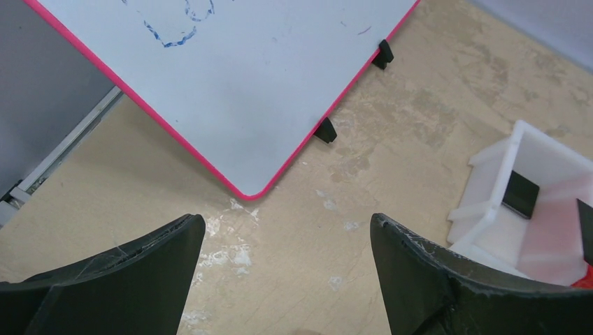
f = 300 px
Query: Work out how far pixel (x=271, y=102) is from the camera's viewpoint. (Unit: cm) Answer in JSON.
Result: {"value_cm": 32.0}
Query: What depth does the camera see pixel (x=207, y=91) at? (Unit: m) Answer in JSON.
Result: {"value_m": 0.272}
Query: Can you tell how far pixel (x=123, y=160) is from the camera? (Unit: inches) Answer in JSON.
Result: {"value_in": 13.7}
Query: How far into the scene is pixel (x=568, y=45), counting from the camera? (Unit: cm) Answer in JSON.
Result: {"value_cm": 52.0}
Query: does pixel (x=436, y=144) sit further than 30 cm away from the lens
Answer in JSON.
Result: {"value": true}
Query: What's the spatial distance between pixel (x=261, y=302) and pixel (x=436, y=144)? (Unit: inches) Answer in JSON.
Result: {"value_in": 12.2}
